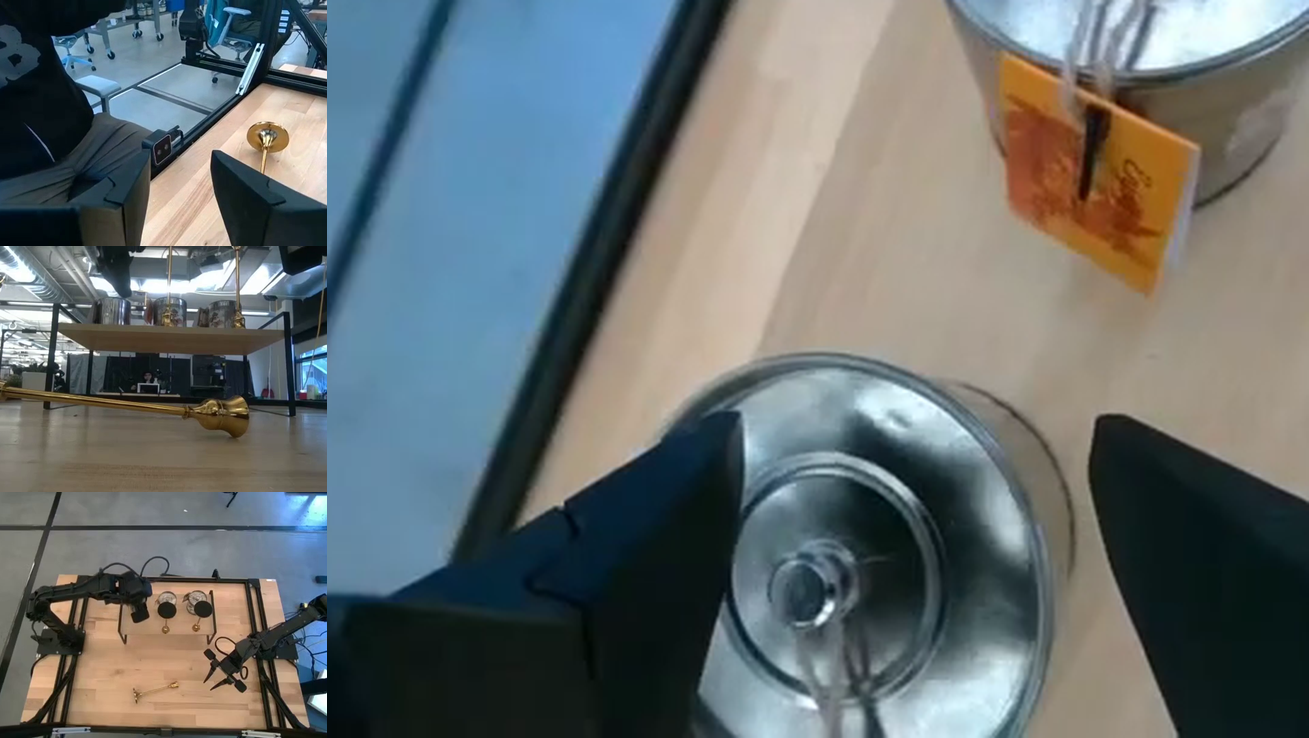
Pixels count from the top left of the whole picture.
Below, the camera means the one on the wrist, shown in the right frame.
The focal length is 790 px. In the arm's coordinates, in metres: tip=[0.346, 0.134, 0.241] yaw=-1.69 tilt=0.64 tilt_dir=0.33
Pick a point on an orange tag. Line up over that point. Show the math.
Orange tag: at (1104, 175)
Going straight down, the gripper lands at: (929, 449)
Offset right in the picture ≈ 0.029 m
Offset up in the picture ≈ 0.048 m
Picture right, in the arm's axes = (cos(yaw), sin(yaw)) = (cos(-1.69), sin(-1.69)) = (-0.119, -0.993)
Picture up, in the arm's axes = (-sin(yaw), cos(yaw)) = (0.993, -0.119)
Move = offset right × picture right + offset up × picture up = 0.029 × (-0.119, -0.993) + 0.048 × (0.993, -0.119) = (0.044, -0.035) m
New position = tip + move = (0.346, 0.134) + (0.044, -0.035) = (0.390, 0.099) m
Distance to move = √(0.044² + (-0.035)²) = 0.056 m
Already lined up (within 0.02 m)? 0.056 ≥ 0.02, so no
